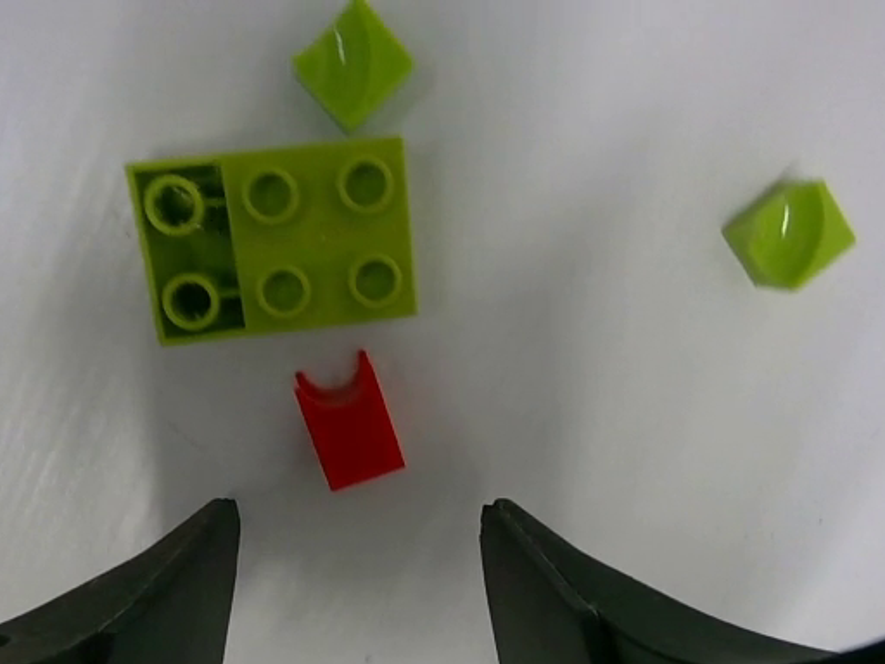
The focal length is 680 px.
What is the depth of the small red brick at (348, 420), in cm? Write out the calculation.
True size: about 1.5 cm
Edges: (310, 434), (385, 408)
Apparent size = sqrt((385 - 310)^2 + (434 - 408)^2) = 79 px
Depth = focal length * true size / apparent size = 680 * 1.5 / 79 = 12.9 cm
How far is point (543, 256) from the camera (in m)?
0.141
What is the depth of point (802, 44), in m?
0.133
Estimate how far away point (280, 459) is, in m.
0.148
